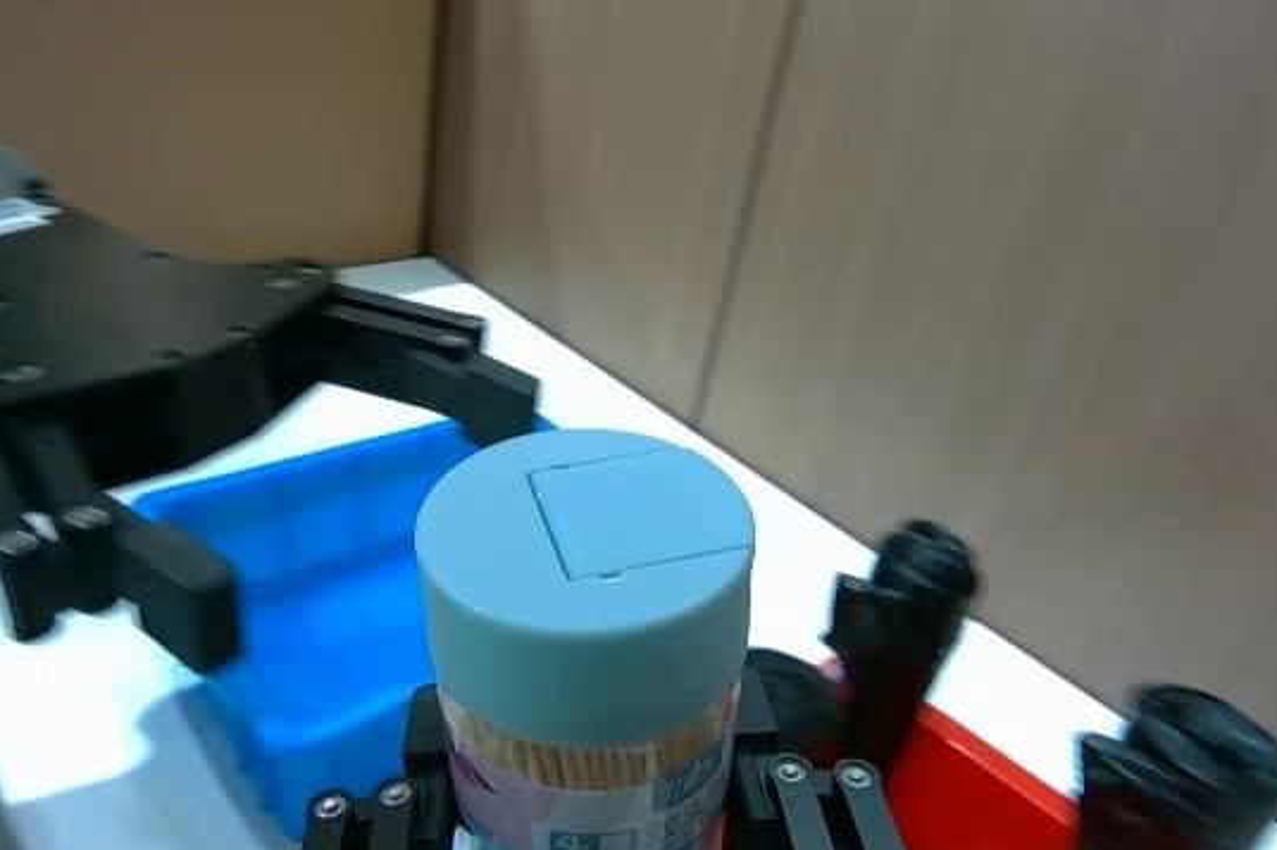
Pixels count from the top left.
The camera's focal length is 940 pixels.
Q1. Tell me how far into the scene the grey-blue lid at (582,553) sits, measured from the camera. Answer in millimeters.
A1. 121 mm.

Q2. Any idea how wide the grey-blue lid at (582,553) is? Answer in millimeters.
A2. 41 mm.

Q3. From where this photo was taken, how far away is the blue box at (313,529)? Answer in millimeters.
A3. 507 mm.

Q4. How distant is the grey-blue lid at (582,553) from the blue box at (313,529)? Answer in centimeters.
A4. 41.2 cm.

